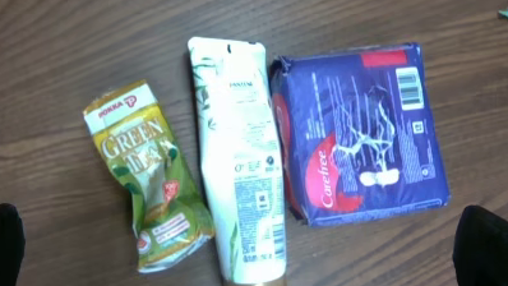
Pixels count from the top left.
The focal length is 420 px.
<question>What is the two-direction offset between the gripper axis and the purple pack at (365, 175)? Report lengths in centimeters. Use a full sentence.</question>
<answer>The in-plane displacement from the gripper axis to the purple pack at (365, 175) amounts to 9.9 cm right and 12.5 cm down.</answer>
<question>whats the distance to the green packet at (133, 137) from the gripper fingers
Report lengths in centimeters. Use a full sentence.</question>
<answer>Distance from the claw tips to the green packet at (133, 137) is estimated at 21.7 cm.</answer>
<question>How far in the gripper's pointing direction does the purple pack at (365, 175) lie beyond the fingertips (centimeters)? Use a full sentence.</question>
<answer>Depth-wise, along the approach, the purple pack lies in front of the fingers by 17.4 cm.</answer>
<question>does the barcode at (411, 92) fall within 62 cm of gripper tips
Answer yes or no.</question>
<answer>Yes.</answer>
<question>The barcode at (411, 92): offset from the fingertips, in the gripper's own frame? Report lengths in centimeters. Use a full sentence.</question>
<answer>The TCP reaches the barcode at (411, 92) after a tool-frame translation of 13.9 cm right, 7.6 cm down and 21.3 cm forward.</answer>
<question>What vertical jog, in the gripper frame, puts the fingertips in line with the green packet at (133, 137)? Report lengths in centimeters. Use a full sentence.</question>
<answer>The up/down move of the end effector in its own frame that lines it up with the green packet at (133, 137) is 9.6 cm down.</answer>
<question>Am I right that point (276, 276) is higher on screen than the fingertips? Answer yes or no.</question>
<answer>No.</answer>
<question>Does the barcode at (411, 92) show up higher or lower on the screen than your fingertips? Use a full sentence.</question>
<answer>The barcode at (411, 92) is higher in the 2D image.</answer>
